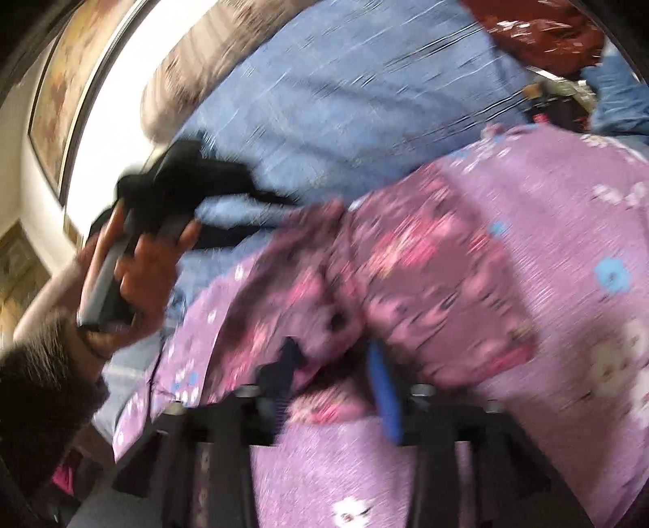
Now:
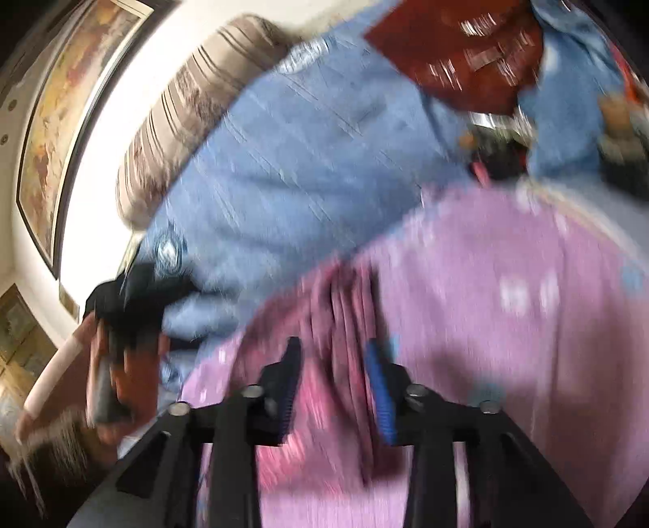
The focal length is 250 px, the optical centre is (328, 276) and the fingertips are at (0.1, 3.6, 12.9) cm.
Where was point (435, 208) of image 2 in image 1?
[500, 138]
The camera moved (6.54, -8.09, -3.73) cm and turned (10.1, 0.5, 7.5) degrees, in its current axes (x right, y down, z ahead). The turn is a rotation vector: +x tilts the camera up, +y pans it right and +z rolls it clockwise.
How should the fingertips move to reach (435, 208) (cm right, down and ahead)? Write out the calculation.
Match in image 1: (500, 138)
Lens distortion: too large to triangulate
Estimated depth: about 30.6 cm
Right of the camera: about 14.5 cm
Down from the camera: about -9.2 cm
From the fingertips = (right, down, depth) - fingertips = (14.5, -9.2, 30.6) - (0.1, 3.6, 12.9) = (14.4, -12.8, 17.7) cm
Between the fingers? no
